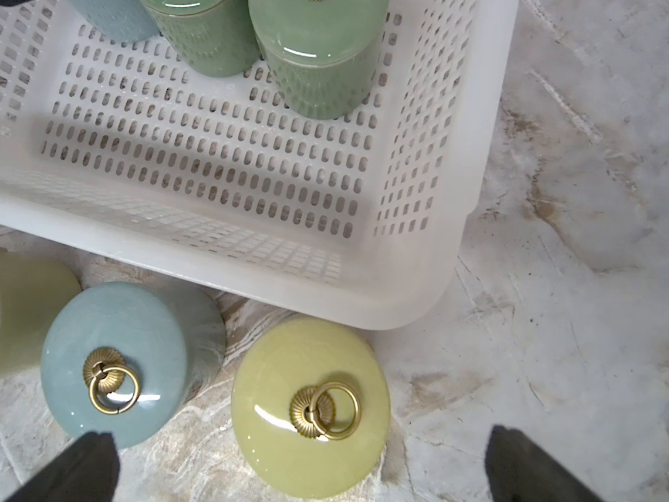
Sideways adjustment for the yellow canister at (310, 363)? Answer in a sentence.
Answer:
The off-center distance of the yellow canister at (310, 363) from the gripper centerline is 2 millimeters right.
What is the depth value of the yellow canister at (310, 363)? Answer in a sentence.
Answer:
Seen from the camera, the yellow canister at (310, 363) lies at a depth of 192 millimeters.
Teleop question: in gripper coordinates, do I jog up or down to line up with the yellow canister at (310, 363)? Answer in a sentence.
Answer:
To aim directly at the yellow canister at (310, 363), the end effector must shift, in its own frame, down.
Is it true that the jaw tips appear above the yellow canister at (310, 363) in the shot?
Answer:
No.
